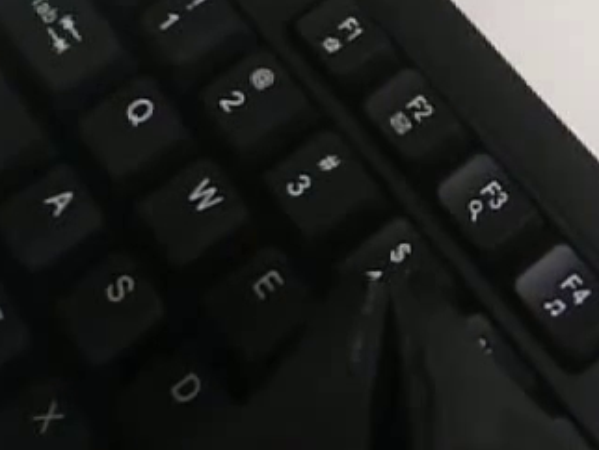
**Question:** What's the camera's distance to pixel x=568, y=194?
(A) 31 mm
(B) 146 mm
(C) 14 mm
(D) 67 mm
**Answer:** (B)

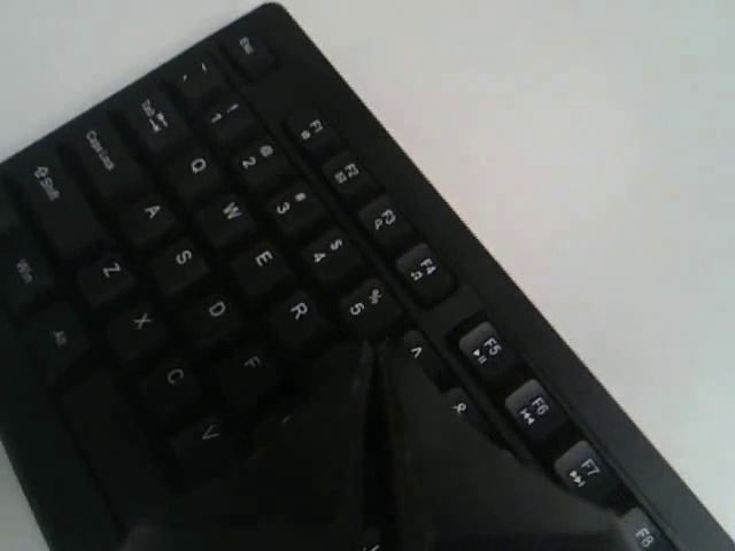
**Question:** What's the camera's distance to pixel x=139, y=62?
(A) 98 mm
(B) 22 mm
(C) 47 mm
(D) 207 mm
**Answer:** (D)

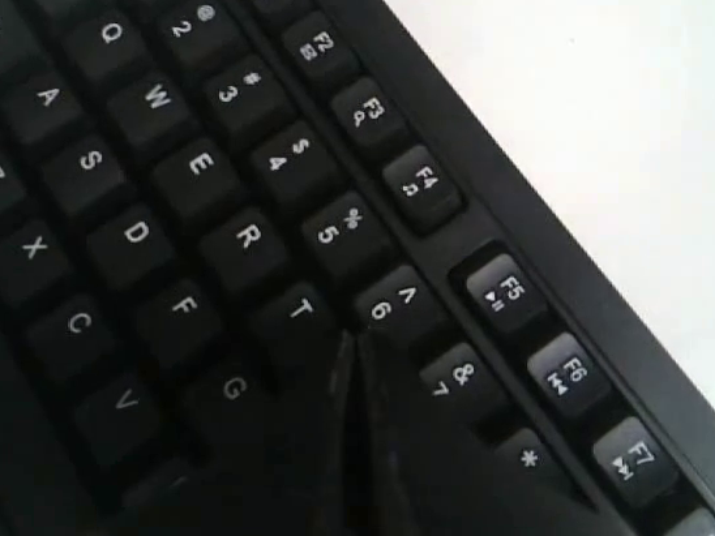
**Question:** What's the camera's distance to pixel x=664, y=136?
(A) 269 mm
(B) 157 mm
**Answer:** (B)

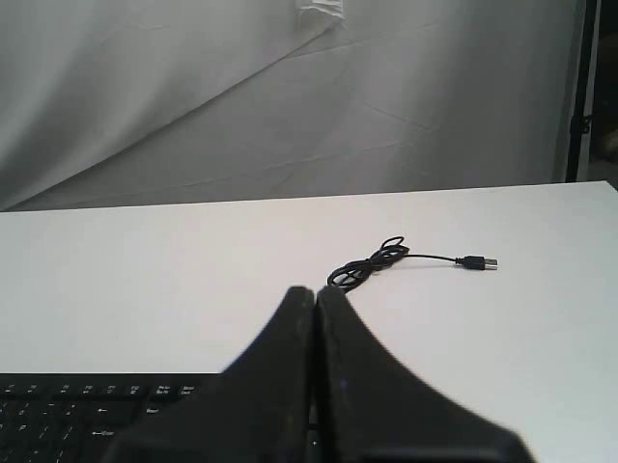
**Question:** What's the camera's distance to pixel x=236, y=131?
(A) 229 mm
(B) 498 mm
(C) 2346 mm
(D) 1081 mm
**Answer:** (D)

